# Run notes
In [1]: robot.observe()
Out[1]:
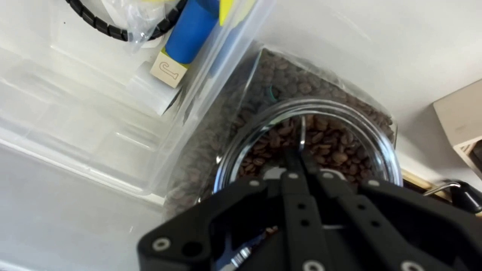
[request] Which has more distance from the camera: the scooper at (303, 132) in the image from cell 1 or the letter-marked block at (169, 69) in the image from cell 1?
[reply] The letter-marked block
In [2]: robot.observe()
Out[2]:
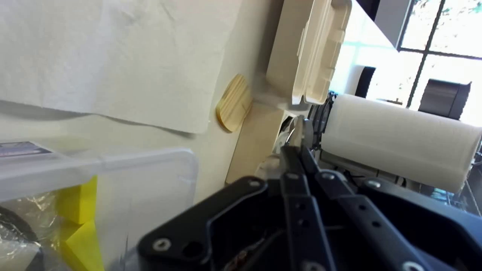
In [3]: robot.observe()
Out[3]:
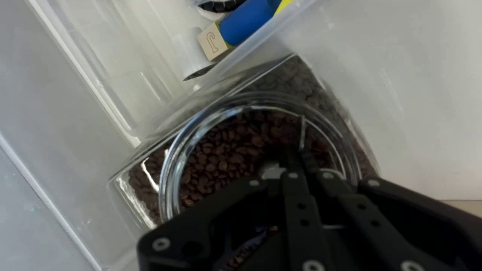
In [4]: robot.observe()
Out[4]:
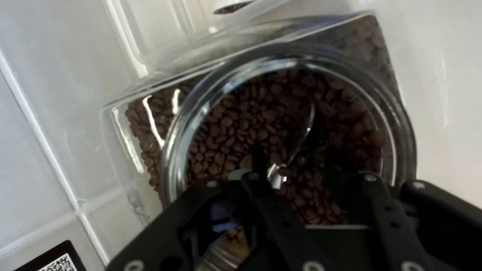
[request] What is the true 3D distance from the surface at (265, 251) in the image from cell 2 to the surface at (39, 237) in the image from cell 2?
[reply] ~8.2 inches
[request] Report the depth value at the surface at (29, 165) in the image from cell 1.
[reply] ~11.3 inches
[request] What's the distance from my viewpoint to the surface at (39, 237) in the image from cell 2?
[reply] ~8.3 inches
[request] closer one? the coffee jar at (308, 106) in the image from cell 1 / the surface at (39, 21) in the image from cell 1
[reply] The coffee jar at (308, 106) in the image from cell 1
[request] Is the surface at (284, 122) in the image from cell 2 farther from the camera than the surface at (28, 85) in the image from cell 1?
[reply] Yes
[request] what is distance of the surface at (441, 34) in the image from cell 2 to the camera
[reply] ~144.9 inches
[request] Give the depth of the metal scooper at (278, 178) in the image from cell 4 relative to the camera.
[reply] ~7.4 inches
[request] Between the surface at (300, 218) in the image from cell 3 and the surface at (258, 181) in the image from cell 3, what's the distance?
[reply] ~1.3 inches
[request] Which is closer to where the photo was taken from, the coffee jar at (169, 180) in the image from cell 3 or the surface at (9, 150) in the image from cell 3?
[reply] The coffee jar at (169, 180) in the image from cell 3
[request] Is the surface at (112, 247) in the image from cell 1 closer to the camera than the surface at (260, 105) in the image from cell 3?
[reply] No
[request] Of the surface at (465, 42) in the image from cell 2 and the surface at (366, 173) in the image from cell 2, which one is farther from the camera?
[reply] The surface at (465, 42) in the image from cell 2
